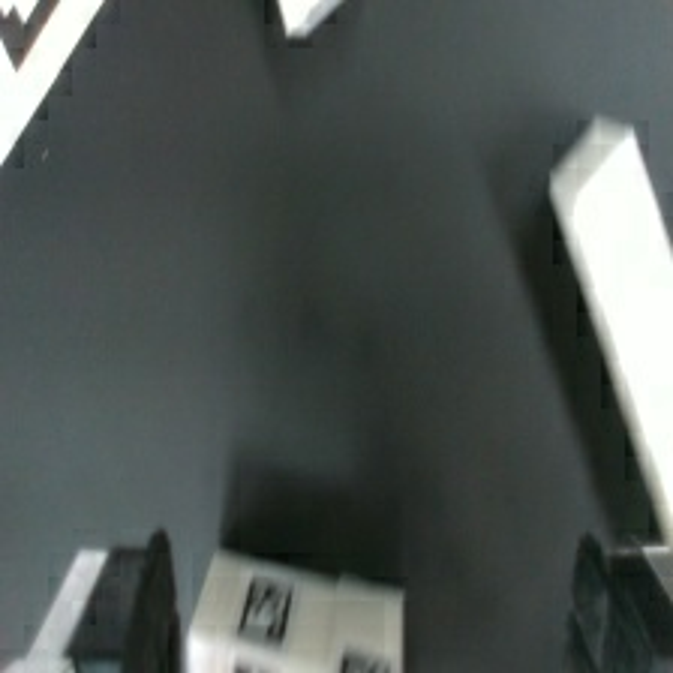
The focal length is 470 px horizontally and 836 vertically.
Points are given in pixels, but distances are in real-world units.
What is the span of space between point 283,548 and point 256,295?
70mm

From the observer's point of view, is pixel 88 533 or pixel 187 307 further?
pixel 88 533

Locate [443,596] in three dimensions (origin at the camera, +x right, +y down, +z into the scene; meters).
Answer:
(0.047, 0.069, 0.219)

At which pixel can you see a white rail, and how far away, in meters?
(617, 286), 0.158 meters

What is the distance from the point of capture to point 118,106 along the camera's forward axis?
0.199 meters

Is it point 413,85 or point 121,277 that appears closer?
point 413,85

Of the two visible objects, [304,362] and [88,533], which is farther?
[88,533]

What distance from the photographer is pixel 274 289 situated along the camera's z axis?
0.204 meters

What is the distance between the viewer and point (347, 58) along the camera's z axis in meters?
0.185

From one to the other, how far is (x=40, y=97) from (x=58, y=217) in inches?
1.15

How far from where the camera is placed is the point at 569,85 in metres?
0.177

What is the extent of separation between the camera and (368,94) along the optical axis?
186 millimetres

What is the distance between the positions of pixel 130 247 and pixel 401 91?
0.401ft

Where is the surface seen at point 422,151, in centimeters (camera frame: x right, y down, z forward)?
(3.2, -4.0, 18.7)

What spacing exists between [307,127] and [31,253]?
13.2 centimetres

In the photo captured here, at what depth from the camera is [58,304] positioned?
0.715ft

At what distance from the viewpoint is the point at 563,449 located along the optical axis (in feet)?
0.657

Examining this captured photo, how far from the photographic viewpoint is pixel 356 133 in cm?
18.9
